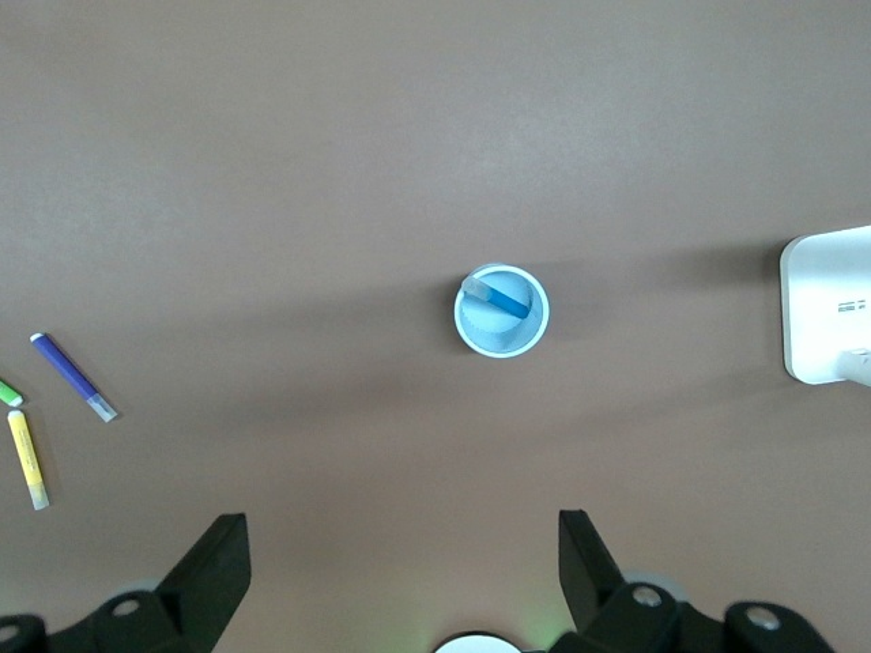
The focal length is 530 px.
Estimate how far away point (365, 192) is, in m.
0.580
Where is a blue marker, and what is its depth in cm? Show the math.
Position in the image: (44, 343)
Edges: (35, 333), (113, 418)
Size in pixels = √((113 - 35)² + (418 - 333)²) = 115 px
Real size ≈ 13.4 cm
Depth = focal length × real size / size in pixels = 530 × 13.4 / 115 = 61.8 cm
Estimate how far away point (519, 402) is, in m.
0.626
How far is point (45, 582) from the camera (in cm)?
70.6
